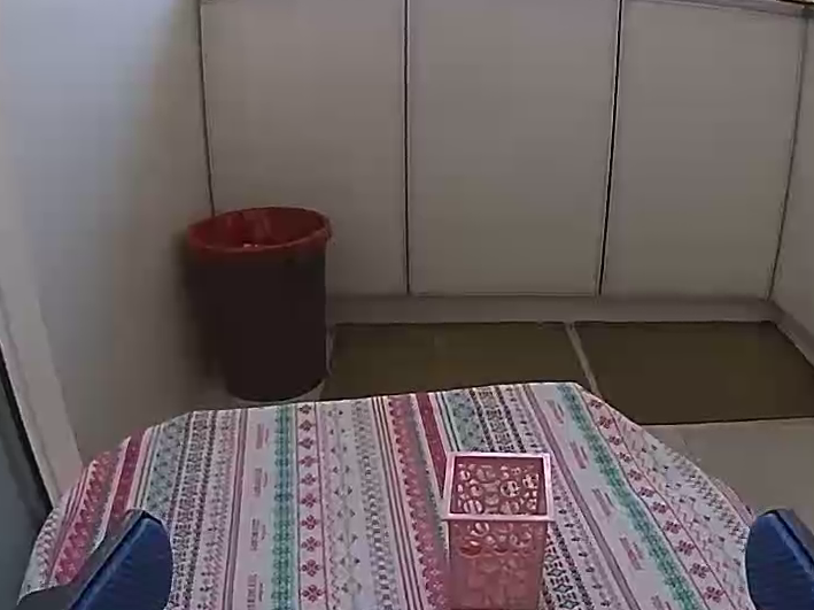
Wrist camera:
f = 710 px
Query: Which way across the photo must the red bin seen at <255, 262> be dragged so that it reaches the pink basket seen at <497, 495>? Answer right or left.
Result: right
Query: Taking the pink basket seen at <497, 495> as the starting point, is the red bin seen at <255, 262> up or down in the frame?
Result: up
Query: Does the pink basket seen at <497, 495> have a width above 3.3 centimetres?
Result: yes
